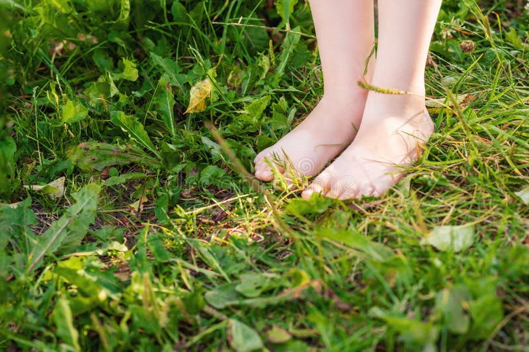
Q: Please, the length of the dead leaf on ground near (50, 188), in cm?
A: 4.4 cm
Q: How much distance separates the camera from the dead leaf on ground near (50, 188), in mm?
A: 828 mm
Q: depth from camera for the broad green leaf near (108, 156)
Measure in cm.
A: 86.1 cm
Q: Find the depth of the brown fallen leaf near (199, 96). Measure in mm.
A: 902 mm
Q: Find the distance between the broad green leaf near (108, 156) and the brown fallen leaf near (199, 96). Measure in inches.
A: 5.2 in
